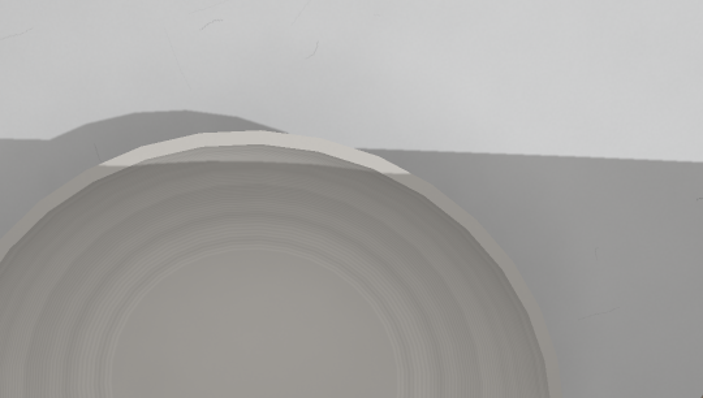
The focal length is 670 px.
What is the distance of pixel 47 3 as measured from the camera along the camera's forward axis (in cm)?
16.9

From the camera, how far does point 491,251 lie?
15.6 centimetres

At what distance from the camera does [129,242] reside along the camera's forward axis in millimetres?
169

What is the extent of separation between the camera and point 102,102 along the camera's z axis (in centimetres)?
17.5

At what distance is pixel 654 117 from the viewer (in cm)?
19.1

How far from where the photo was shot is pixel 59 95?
0.17 m

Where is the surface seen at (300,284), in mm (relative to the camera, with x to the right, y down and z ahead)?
(-14, 24, 185)

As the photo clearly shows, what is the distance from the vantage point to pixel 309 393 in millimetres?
191

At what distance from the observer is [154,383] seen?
18.6 centimetres

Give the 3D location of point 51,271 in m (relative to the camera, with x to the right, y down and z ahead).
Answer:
(-0.076, 0.018, 0.161)

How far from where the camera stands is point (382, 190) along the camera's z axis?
6.27 inches

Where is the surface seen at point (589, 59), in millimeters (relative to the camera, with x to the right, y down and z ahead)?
(62, -37, 187)
